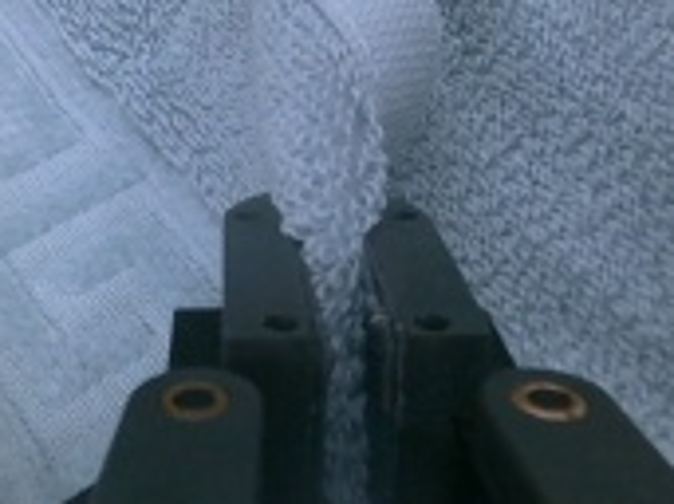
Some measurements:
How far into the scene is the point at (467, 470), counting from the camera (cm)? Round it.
Roughly 8 centimetres from the viewpoint.
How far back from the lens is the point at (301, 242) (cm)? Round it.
Its depth is about 10 centimetres.
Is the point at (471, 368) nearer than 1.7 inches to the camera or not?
Nope.
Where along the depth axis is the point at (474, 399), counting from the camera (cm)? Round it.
The depth is 7 centimetres.
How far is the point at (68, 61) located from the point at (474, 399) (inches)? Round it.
That's roughly 5 inches.
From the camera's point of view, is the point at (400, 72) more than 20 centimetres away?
Nope.
